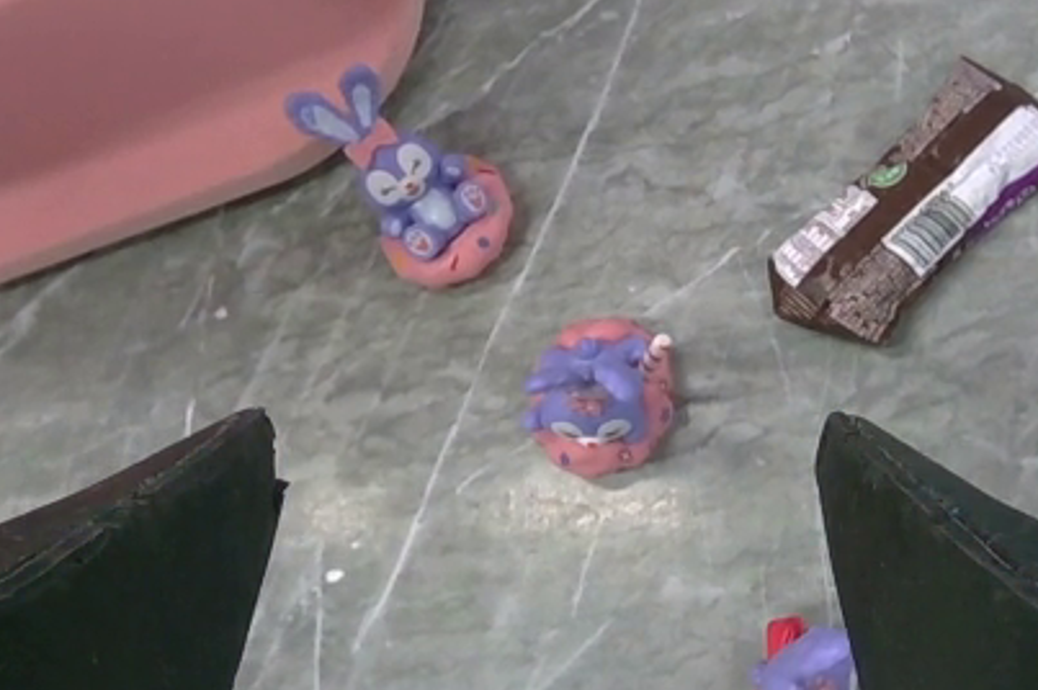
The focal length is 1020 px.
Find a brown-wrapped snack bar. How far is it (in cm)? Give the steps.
Position in the image: (987, 145)
Opposite edges: (811, 328), (1034, 100)
Apparent size = √((1034 - 811)² + (328 - 100)²) = 319 px
True size ≈ 12.0 cm
Depth = focal length × true size / apparent size = 1020 × 12.0 / 319 = 38.4 cm
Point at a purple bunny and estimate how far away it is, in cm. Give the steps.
Position in the image: (421, 189)
Opposite edges: (340, 91), (456, 236)
Apparent size = √((456 - 340)² + (236 - 91)²) = 186 px
True size ≈ 7.7 cm
Depth = focal length × true size / apparent size = 1020 × 7.7 / 186 = 42.2 cm
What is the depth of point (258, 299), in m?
0.479
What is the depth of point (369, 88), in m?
0.416
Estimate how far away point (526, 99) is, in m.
0.469
